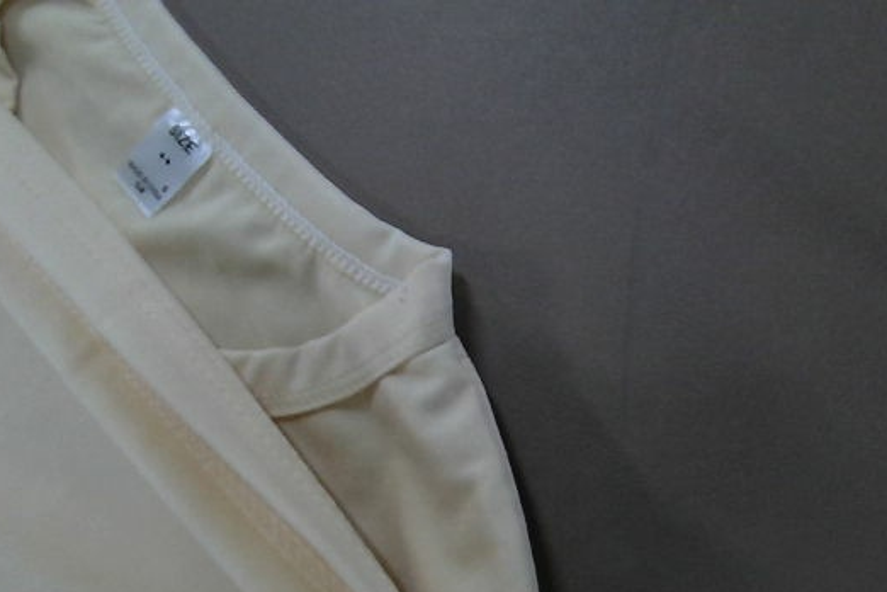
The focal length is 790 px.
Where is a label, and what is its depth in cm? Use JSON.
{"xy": [174, 152], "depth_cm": 21.7}
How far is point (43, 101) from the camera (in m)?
0.233
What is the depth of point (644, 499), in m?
0.178
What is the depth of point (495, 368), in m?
0.189
